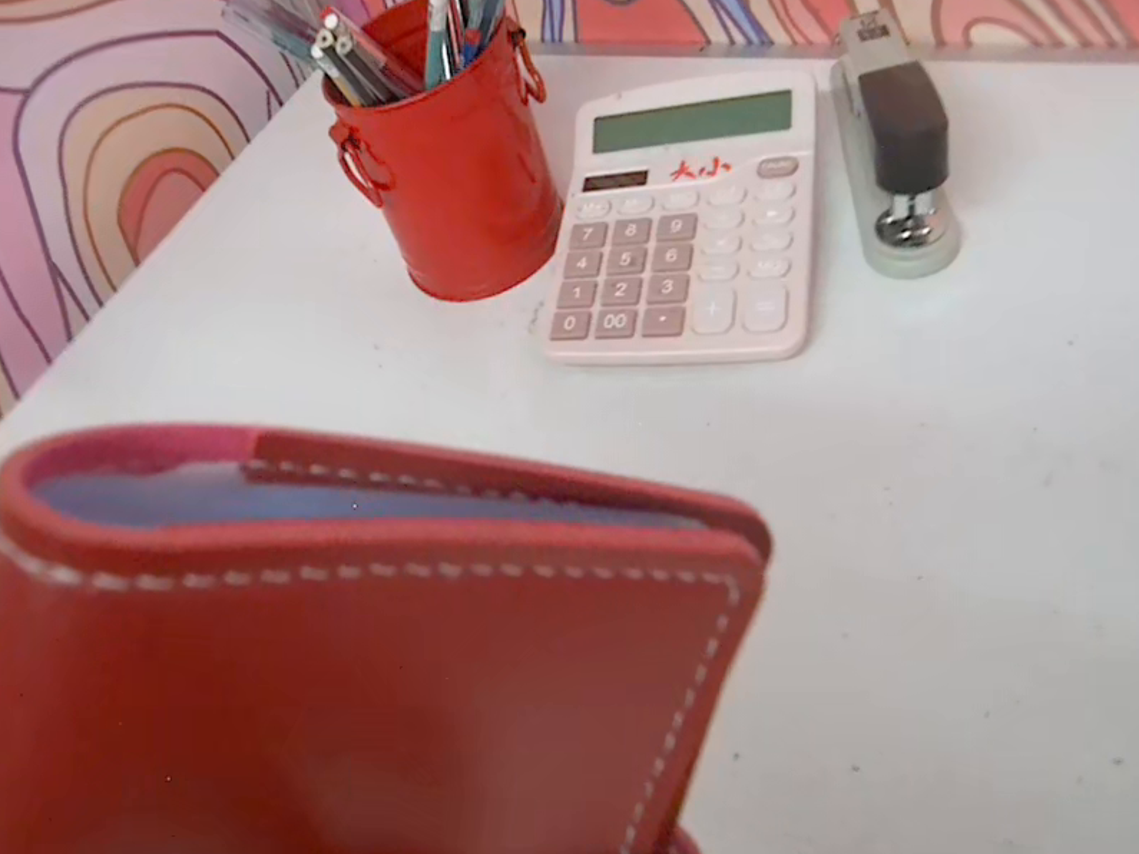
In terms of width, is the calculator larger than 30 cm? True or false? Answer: False.
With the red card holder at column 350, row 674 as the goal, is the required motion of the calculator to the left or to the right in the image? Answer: left
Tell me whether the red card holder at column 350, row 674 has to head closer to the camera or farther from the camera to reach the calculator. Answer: farther
